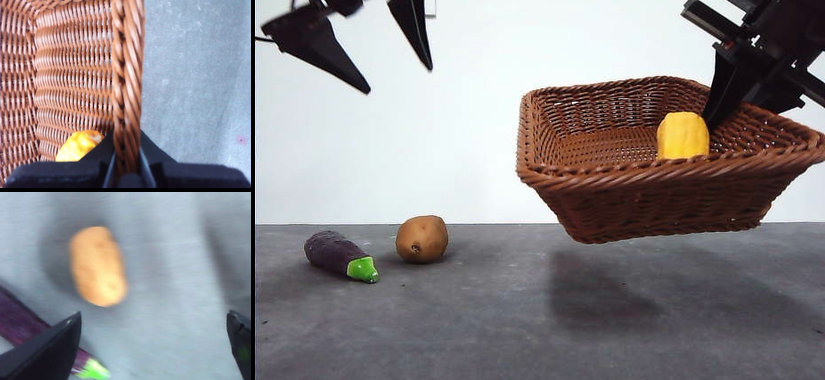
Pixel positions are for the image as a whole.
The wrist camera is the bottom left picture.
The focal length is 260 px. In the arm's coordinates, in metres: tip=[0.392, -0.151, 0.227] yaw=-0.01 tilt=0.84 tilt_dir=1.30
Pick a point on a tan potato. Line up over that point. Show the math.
Tan potato: pixel (98, 267)
Where the gripper would land: (108, 362)
Gap right in the image ≈ -0.024 m
Gap up in the image ≈ 0.097 m
Image right, in the arm's axes = (cos(yaw), sin(yaw)) = (cos(-0.01), sin(-0.01)) = (1.000, -0.010)
Image up, in the arm's axes = (-sin(yaw), cos(yaw)) = (0.010, 1.000)
Move = gap right · image right + gap up · image up = -0.024 · (1.000, -0.010) + 0.097 · (0.010, 1.000) = (-0.023, 0.097) m
New position = tip + move = (0.392, -0.151) + (-0.023, 0.097) = (0.369, -0.054) m
Distance to move = √((-0.023)² + 0.097²) = 0.100 m
Lined up before the move (within 0.02 m)? 0.100 ≥ 0.02, so no
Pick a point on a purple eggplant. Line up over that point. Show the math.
Purple eggplant: pixel (4, 315)
Where the gripper would land: (108, 362)
Gap right in the image ≈ -0.111 m
Gap up in the image ≈ 0.040 m
Image right, in the arm's axes = (cos(yaw), sin(yaw)) = (cos(-0.01), sin(-0.01)) = (1.000, -0.010)
Image up, in the arm's axes = (-sin(yaw), cos(yaw)) = (0.010, 1.000)
Move = gap right · image right + gap up · image up = -0.111 · (1.000, -0.010) + 0.040 · (0.010, 1.000) = (-0.111, 0.041) m
New position = tip + move = (0.392, -0.151) + (-0.111, 0.041) = (0.281, -0.110) m
Distance to move = √((-0.111)² + 0.041²) = 0.118 m
Lined up before the move (within 0.02 m)? 0.118 ≥ 0.02, so no
